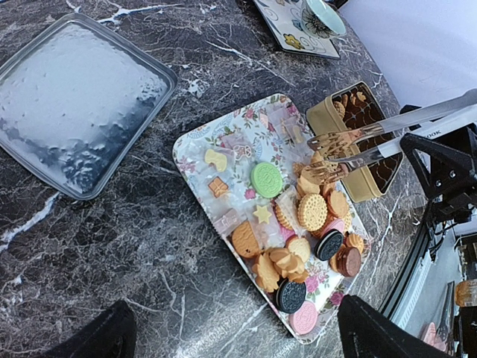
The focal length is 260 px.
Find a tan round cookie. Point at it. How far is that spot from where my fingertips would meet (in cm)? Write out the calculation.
Where the fingertips would meet: at (238, 315), depth ≈ 9.2 cm
Tan round cookie: at (244, 242), depth ≈ 26.6 cm
Forward = object depth - fingertip depth = 26.6 - 9.2 = 17.4 cm
Right of the fingertips ≈ 1.0 cm
Down from the fingertips ≈ 1.2 cm
Straight-line distance = sqrt(forward^2 + right^2 + down^2) = sqrt(17.4^2 + 1.0^2 + 1.2^2) = 17.5 cm
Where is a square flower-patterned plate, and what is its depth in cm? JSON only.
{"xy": [326, 286], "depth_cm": 32.0}
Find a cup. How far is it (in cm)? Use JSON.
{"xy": [322, 22], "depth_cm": 41.5}
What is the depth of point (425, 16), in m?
0.542
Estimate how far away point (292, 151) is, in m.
0.351
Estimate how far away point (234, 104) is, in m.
0.331
